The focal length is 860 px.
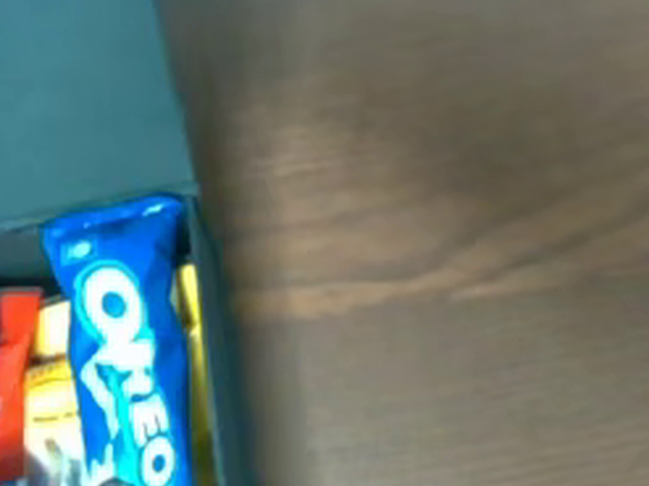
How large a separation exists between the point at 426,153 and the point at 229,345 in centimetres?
14.1

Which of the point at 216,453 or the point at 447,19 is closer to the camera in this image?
the point at 216,453

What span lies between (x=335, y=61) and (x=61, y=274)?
201mm

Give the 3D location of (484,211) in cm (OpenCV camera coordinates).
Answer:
(8.1, -1.6, 43.4)

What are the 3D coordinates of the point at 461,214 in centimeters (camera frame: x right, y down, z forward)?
(6.9, -1.5, 43.4)

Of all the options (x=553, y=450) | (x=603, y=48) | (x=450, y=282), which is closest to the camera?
(x=553, y=450)

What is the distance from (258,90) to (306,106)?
0.03 meters

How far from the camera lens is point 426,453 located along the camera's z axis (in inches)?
15.67

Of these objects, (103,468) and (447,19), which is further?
(447,19)

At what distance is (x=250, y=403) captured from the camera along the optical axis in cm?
40.8

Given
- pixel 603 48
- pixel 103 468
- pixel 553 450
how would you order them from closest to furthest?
pixel 103 468
pixel 553 450
pixel 603 48

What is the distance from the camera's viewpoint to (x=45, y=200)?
35.2 cm

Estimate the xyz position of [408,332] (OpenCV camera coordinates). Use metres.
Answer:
(0.040, 0.043, 0.416)

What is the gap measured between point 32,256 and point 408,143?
7.73 inches

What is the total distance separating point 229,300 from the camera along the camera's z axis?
425 mm

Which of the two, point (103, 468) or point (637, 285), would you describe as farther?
point (637, 285)

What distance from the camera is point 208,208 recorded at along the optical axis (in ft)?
1.45

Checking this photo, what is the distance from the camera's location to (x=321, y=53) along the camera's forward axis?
466 mm

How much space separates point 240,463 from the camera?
36.9 centimetres

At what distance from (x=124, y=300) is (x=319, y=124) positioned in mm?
165

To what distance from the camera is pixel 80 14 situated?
292 millimetres

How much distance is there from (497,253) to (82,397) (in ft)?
0.69

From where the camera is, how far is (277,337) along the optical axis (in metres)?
0.42
